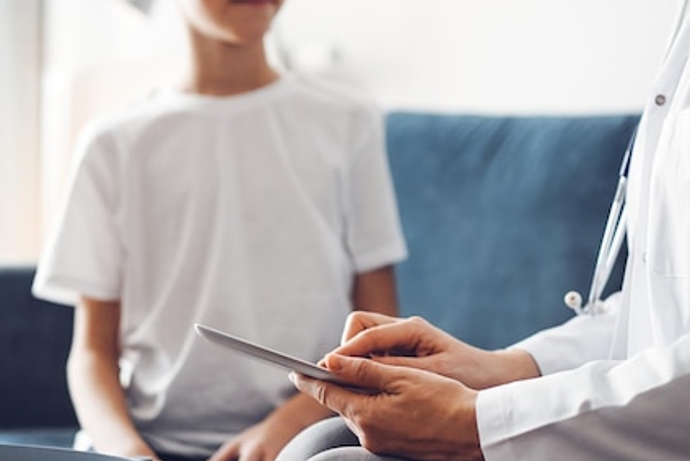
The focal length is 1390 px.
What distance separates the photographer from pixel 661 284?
1117mm

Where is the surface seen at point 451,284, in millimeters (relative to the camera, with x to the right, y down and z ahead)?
(157, 79, 2045)

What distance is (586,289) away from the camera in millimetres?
1867

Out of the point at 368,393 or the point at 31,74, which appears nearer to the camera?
the point at 368,393

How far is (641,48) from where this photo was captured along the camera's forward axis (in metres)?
2.15

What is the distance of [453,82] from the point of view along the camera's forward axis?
257cm

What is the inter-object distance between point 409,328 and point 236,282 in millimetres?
581

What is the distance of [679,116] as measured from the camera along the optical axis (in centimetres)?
109

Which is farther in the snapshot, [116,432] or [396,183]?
[396,183]

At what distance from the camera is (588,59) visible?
226cm

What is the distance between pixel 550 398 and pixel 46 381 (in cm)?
134

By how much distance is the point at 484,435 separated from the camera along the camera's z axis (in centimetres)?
104

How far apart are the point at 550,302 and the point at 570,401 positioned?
0.89 meters

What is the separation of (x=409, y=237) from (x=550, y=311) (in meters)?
0.30

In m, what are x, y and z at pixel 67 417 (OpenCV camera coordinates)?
(-0.44, 0.30, 2.25)

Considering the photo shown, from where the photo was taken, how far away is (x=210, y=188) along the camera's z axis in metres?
1.84

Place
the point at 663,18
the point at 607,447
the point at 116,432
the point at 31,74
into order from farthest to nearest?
the point at 31,74 → the point at 663,18 → the point at 116,432 → the point at 607,447

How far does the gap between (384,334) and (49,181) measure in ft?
6.34

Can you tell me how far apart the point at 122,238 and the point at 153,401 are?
22 centimetres

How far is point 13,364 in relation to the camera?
2189mm

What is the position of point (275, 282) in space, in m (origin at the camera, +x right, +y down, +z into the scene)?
(-0.09, 0.07, 1.80)

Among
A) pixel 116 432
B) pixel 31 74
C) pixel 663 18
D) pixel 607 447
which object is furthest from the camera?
pixel 31 74
